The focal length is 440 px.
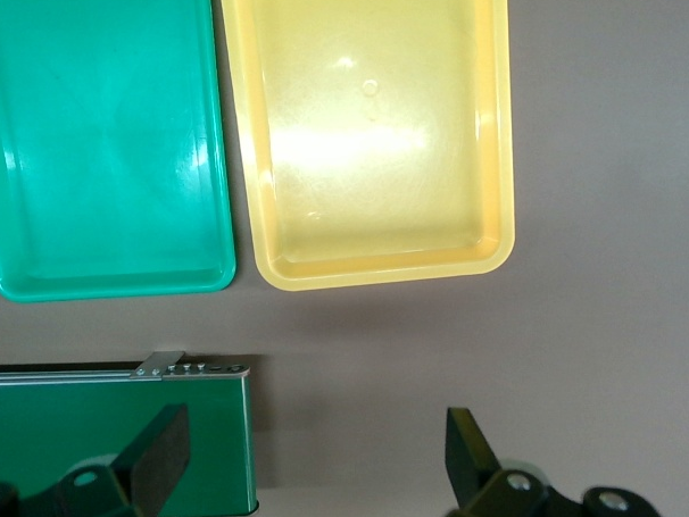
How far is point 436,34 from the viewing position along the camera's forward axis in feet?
1.420

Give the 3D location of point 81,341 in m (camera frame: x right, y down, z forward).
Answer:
(-0.293, 0.092, 0.489)

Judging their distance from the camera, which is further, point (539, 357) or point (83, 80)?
point (539, 357)

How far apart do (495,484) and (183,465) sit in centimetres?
9.9

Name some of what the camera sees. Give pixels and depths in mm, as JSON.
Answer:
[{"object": "yellow tray", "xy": [371, 141], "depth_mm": 452}]

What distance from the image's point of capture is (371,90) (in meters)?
0.443

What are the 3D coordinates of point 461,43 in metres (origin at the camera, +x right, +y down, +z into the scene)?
(0.116, -0.215, 0.434)

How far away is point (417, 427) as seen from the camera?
508mm

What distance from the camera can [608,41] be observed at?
43.7cm

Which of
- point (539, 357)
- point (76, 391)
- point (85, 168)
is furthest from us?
point (539, 357)

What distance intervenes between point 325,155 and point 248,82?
0.333 ft

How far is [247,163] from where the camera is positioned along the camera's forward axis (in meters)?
0.433

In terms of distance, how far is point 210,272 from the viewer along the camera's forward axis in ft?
1.534

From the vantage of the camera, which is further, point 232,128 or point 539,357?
point 539,357

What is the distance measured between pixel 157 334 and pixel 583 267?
47.5 centimetres

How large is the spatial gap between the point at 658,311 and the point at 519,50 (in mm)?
327

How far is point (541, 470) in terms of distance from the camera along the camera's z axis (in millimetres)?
518

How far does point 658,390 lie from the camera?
501mm
